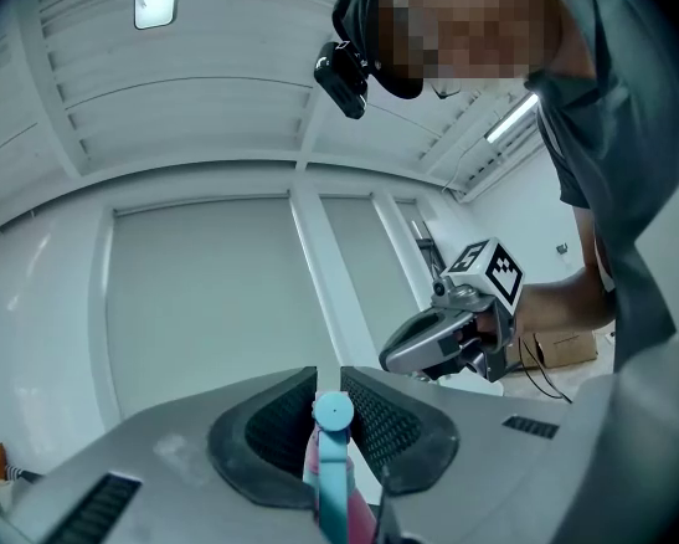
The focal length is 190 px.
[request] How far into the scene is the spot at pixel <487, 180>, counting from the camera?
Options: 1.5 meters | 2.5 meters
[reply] 2.5 meters
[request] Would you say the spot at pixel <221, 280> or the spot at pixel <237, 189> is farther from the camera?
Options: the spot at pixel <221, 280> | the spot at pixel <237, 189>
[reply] the spot at pixel <237, 189>
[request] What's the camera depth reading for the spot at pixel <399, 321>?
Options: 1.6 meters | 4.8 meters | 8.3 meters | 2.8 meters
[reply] 1.6 meters
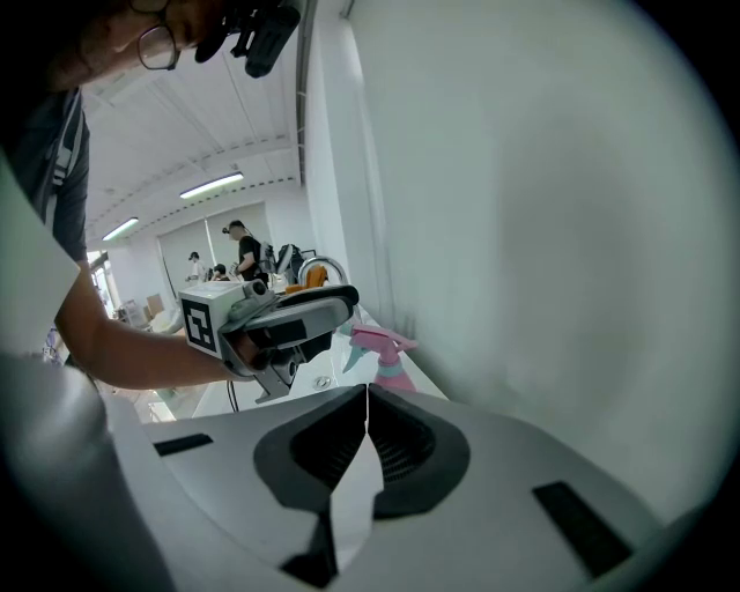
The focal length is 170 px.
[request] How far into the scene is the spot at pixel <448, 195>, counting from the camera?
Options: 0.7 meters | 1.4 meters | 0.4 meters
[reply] 0.4 meters
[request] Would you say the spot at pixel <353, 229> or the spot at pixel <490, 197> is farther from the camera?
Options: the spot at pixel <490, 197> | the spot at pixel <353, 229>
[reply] the spot at pixel <353, 229>
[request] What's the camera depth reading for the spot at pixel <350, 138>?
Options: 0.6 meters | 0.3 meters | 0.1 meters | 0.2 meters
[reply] 0.6 meters
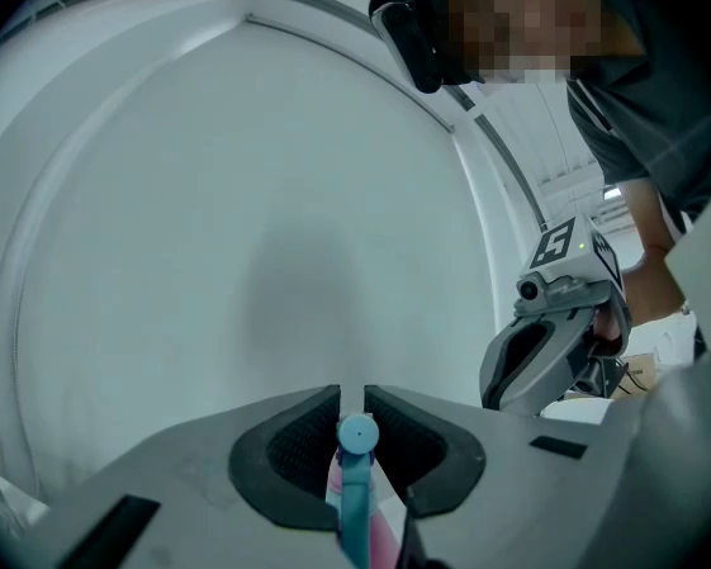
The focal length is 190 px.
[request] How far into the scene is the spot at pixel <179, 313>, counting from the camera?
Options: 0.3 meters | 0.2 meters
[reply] 0.2 meters
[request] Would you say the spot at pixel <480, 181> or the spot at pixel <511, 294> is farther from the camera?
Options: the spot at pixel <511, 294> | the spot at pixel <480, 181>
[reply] the spot at pixel <480, 181>
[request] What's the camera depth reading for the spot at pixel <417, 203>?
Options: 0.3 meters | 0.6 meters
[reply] 0.6 meters
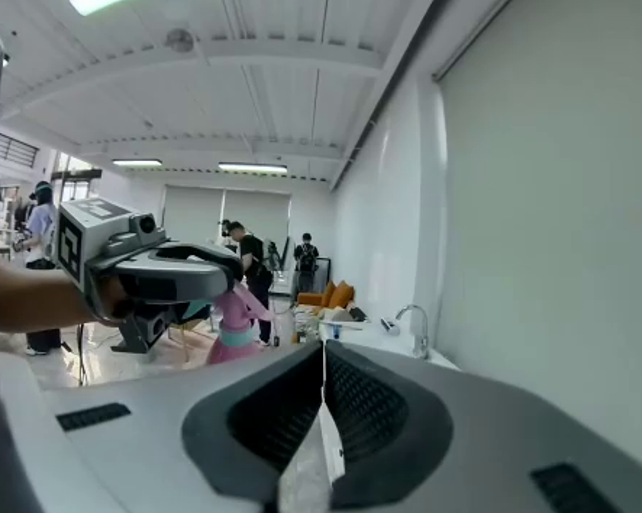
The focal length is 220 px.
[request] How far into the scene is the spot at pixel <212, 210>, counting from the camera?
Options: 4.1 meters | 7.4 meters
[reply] 4.1 meters
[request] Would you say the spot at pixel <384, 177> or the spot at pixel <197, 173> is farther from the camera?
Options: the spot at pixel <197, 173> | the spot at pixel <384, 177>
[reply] the spot at pixel <197, 173>
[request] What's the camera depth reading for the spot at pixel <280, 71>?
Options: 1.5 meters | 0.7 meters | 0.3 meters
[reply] 1.5 meters
